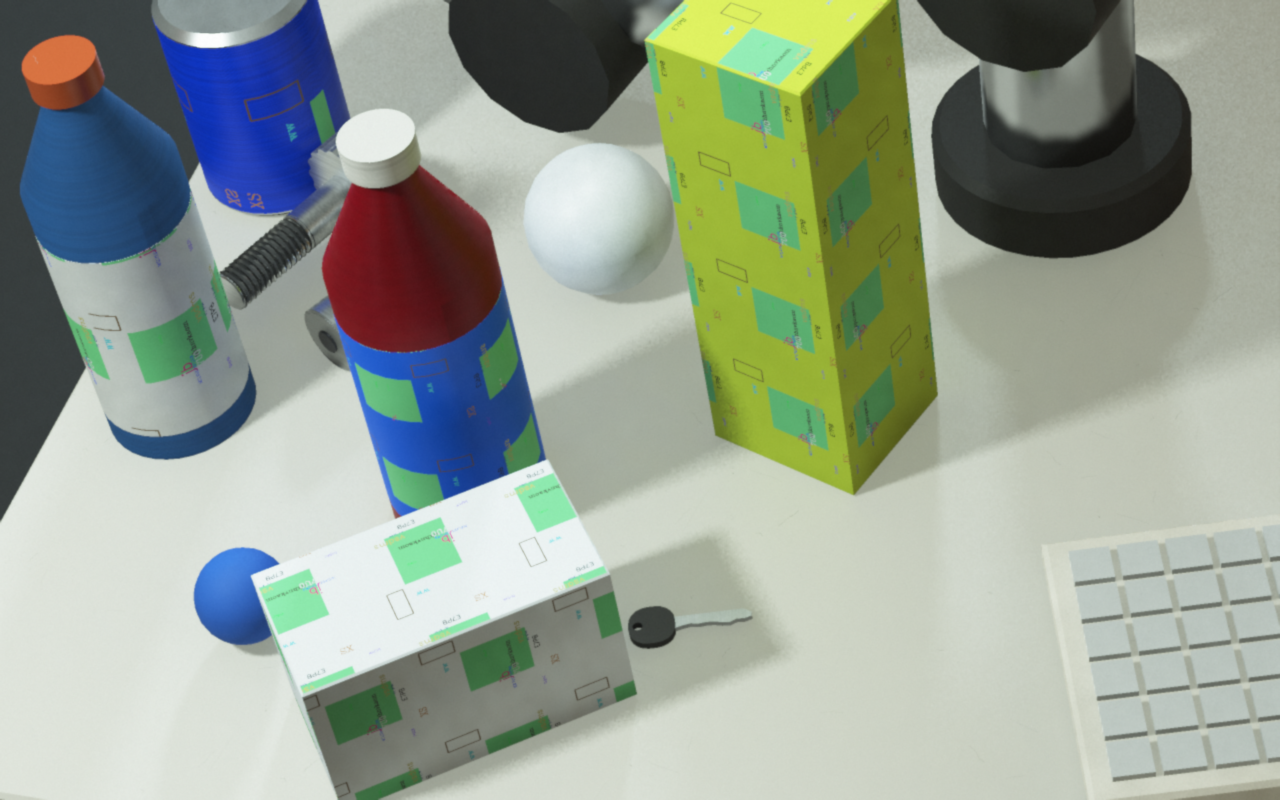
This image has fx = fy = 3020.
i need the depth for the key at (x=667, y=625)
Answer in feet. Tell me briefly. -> That's 4.0 feet.
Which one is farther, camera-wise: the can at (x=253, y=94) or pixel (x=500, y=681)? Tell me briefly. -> Farther: the can at (x=253, y=94)
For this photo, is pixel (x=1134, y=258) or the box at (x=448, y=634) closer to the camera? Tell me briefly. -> I'd say the box at (x=448, y=634).
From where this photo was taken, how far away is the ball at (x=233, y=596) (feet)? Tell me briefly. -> Roughly 4.0 feet.
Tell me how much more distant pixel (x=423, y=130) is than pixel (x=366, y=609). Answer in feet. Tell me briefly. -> Approximately 1.0 feet.
